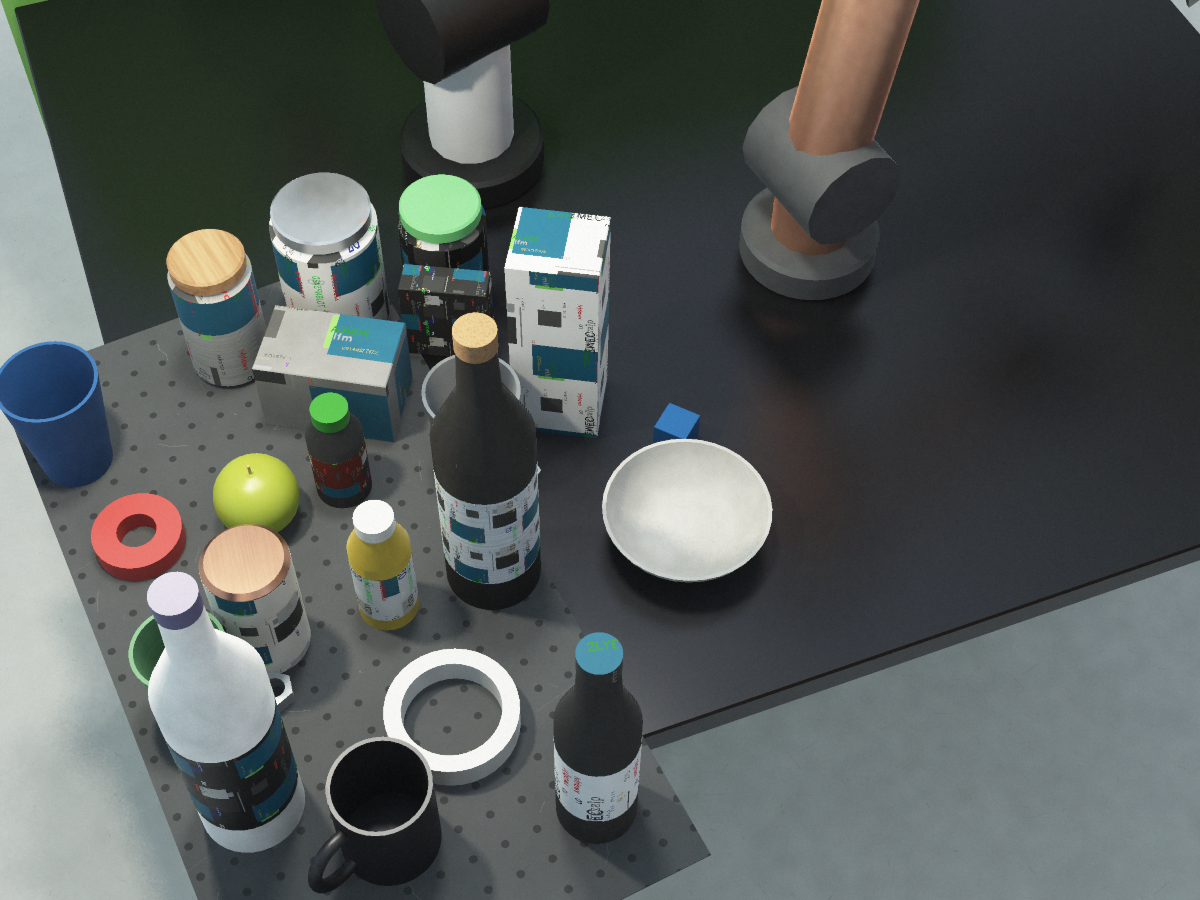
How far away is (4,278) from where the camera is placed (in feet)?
7.89

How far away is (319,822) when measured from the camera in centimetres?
123.5

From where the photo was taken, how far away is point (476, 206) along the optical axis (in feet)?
4.69

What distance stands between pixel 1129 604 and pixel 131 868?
1236mm

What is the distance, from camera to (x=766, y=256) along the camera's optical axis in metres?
1.51

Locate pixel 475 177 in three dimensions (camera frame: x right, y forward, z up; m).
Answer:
(-0.115, 1.569, 0.252)

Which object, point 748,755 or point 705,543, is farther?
point 748,755

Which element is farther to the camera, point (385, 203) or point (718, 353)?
point (385, 203)

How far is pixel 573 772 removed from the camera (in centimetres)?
114.0

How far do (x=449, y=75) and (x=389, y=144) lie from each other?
19.4 centimetres

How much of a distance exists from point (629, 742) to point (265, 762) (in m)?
0.24

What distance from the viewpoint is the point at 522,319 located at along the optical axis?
132.4 centimetres

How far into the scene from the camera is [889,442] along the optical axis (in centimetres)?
144.0

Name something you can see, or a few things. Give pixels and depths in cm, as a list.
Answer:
- block (676, 424): 141.3 cm
- bottle (222, 723): 106.8 cm

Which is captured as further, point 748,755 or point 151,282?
point 748,755

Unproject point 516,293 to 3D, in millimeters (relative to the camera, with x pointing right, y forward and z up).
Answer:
(-64, 1300, 120)

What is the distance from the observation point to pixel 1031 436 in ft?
4.74

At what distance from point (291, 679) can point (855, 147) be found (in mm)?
634
